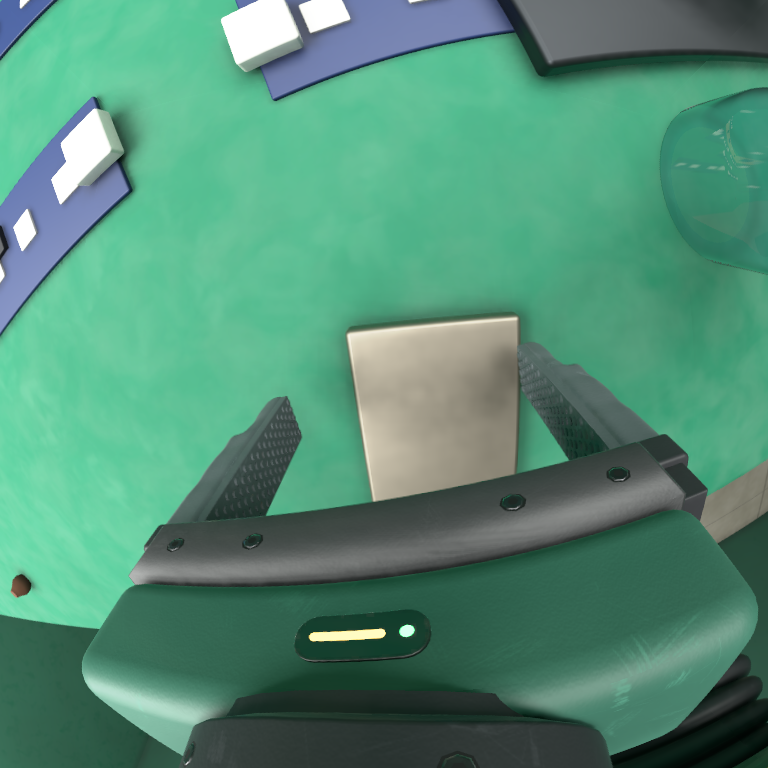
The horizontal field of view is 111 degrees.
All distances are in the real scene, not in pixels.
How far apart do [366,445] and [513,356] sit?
0.09 meters

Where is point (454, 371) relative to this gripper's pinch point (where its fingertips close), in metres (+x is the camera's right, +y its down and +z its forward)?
(0.026, -0.011, 0.015)

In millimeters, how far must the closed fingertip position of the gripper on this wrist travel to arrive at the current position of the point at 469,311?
57

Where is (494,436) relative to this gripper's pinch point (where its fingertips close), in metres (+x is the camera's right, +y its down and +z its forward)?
(0.052, 0.025, 0.028)

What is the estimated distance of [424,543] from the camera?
6.1cm

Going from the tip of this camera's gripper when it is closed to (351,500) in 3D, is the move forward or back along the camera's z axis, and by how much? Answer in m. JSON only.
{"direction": "forward", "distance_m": 0.063}

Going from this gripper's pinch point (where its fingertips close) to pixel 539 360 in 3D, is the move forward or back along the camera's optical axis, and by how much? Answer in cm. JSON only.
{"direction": "back", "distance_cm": 3.5}

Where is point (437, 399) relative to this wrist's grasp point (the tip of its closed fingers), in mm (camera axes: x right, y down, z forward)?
(18, 4, 21)

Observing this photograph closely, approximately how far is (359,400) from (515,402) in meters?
0.08

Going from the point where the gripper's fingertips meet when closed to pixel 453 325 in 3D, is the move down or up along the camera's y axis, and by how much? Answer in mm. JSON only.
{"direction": "up", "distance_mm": 34}

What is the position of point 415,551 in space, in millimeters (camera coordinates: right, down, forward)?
(5, 27, 60)

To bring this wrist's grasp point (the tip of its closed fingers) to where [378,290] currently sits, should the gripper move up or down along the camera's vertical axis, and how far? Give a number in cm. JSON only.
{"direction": "up", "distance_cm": 5.3}

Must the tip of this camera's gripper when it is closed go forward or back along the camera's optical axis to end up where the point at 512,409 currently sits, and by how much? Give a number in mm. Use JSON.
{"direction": "forward", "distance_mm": 22}

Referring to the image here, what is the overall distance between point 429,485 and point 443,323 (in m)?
0.10

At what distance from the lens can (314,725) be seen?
2.8 centimetres

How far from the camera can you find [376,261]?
0.19 m

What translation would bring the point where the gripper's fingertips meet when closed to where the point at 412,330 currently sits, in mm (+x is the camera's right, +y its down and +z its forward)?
(4, -31, 8)

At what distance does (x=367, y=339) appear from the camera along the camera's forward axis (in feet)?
0.64

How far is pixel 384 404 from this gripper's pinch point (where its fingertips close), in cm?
2.6

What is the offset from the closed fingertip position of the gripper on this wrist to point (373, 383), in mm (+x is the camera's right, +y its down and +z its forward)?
(-15, -5, 19)
